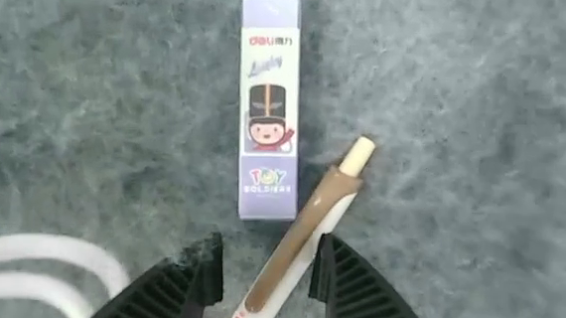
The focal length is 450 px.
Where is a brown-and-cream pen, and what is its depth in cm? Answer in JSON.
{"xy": [326, 197], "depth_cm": 13.2}
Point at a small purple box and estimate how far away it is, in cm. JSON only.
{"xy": [269, 106], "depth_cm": 12.5}
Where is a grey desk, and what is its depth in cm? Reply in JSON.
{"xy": [51, 57], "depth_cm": 15.2}
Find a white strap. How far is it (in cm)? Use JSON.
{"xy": [11, 249], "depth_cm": 15.3}
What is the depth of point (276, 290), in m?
0.14
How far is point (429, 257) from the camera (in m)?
0.14
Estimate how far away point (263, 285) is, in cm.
13.3
